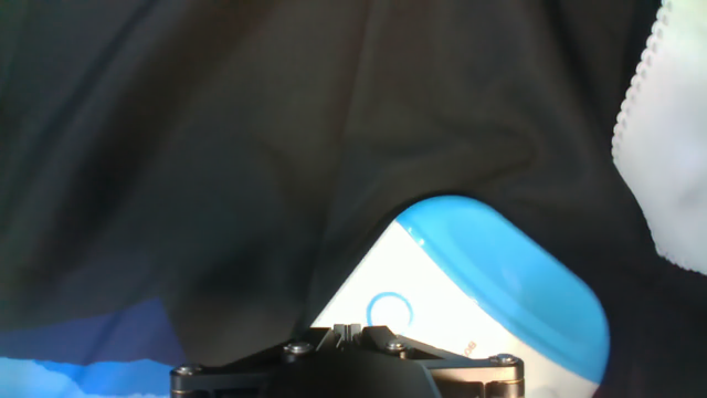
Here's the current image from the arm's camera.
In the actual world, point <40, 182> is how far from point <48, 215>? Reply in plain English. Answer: Around 1.9 centimeters, point to point.
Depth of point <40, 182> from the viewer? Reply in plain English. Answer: The camera is 28.6 centimeters from point <40, 182>.
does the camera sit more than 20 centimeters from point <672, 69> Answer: Yes.
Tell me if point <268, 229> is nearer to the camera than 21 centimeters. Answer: No.
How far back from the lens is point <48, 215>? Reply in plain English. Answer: That's 28.6 centimeters.
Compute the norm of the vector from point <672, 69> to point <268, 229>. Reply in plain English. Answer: Estimated: 26.3 centimeters.
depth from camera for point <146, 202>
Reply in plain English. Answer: It's 29.2 centimeters away.
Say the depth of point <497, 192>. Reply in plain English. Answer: 30.9 centimeters or so.
